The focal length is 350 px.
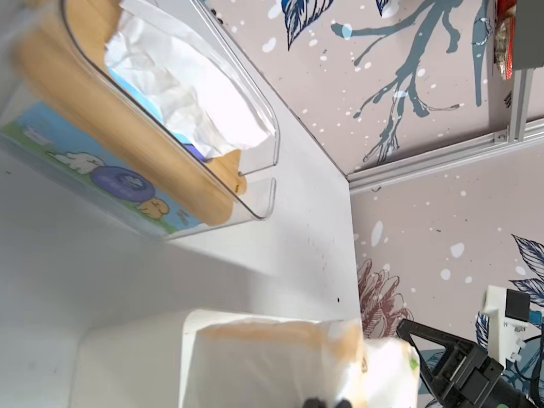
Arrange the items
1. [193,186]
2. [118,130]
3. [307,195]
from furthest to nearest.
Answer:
[307,195] → [193,186] → [118,130]

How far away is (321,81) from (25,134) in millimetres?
539

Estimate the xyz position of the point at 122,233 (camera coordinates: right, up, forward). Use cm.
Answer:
(-11.7, -2.3, 30.7)

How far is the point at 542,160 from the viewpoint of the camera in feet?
2.328

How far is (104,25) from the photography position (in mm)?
249

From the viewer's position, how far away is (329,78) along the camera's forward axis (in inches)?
26.63

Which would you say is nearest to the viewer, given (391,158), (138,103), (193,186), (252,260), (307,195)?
(138,103)

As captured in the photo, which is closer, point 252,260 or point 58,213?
point 58,213

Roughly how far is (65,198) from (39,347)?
0.094 m

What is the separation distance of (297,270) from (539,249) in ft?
1.786

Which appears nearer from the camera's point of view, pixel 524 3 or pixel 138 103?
pixel 138 103

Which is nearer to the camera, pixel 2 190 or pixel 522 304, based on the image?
pixel 2 190

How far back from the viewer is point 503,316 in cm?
33.4

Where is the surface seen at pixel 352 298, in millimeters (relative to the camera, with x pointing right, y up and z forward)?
(178, -195, 738)

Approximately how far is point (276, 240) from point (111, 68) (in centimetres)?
31.5

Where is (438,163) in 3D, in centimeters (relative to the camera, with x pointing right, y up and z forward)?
(42.9, 9.7, 83.7)

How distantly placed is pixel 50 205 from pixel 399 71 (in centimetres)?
61.2

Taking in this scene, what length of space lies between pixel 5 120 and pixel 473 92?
770mm

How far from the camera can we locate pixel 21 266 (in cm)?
24.3

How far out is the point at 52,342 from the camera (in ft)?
0.808

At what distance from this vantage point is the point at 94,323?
0.888 ft

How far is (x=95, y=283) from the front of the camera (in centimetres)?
27.9

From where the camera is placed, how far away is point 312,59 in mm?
637
